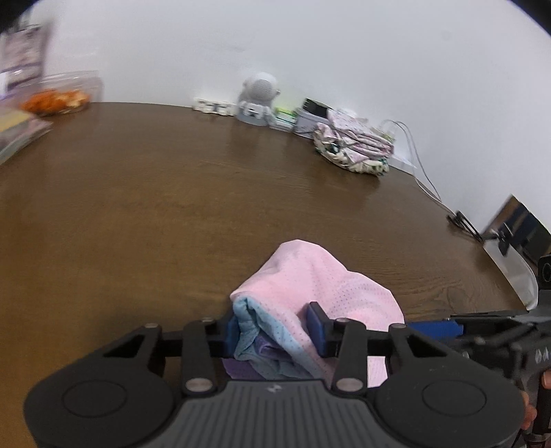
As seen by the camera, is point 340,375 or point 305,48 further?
point 305,48

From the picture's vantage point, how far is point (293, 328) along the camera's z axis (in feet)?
0.40

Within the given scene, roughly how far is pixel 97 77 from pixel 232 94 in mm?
374

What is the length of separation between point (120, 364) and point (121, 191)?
0.755 feet

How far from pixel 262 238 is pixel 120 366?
0.641 feet

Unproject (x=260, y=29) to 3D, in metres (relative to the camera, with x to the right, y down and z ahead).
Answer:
(-0.037, -0.526, 0.448)

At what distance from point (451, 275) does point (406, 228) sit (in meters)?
0.11

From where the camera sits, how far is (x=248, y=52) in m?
0.49

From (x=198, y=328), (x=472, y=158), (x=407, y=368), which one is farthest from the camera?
(x=472, y=158)

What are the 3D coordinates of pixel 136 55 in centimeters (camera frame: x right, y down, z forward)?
(-33.9, -47.2, 42.3)

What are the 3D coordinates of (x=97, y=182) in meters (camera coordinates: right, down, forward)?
(-0.201, -0.075, 0.232)

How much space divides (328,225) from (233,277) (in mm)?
151

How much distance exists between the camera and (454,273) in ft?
1.09

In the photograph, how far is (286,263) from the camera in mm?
175

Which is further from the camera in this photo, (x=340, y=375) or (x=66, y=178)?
(x=66, y=178)

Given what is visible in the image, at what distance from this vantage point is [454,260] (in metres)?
0.37

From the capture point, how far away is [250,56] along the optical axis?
1.629 ft

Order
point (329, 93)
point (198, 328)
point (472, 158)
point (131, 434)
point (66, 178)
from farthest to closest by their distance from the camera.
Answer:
1. point (472, 158)
2. point (329, 93)
3. point (66, 178)
4. point (198, 328)
5. point (131, 434)

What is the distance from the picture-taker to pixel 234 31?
441 mm

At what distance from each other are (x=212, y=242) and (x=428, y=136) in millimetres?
852

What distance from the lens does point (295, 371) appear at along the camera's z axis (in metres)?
0.13

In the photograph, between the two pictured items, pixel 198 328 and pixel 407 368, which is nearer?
pixel 407 368

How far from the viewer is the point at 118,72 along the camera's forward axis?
0.44 m
